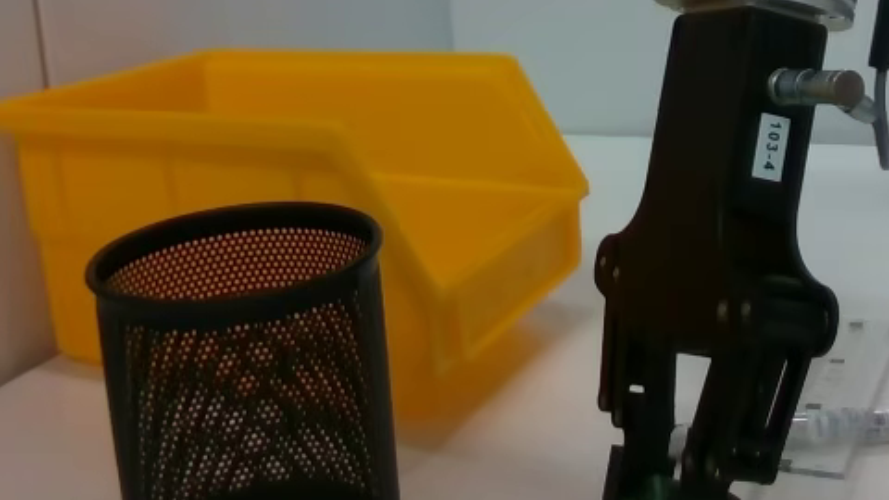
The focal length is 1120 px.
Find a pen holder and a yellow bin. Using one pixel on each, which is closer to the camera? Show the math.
Pen holder: at (239, 313), depth ≈ 28.5 cm
Yellow bin: at (441, 145), depth ≈ 52.7 cm
Compare the depths: 28.5 < 52.7
Closer to the camera: pen holder
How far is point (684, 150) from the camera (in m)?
0.30
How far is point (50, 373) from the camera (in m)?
0.50
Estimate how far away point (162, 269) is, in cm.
34.7
